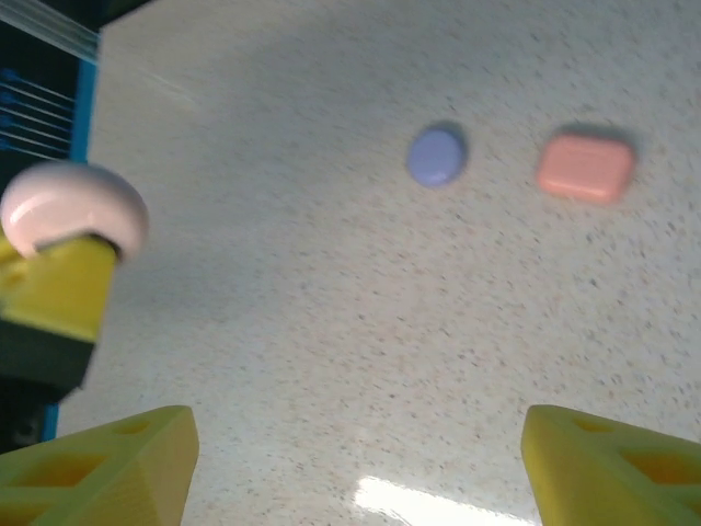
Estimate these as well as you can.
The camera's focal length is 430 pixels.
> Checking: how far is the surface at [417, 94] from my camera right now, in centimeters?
Roughly 38.7 centimeters
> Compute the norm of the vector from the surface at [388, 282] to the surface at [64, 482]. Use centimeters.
Roughly 32.1 centimeters
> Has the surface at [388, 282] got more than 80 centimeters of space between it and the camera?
No
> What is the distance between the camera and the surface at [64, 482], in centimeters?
Roughly 7.3 centimeters
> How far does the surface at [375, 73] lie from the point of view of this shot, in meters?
Roughly 0.413 meters
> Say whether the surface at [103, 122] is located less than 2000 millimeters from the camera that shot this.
Yes
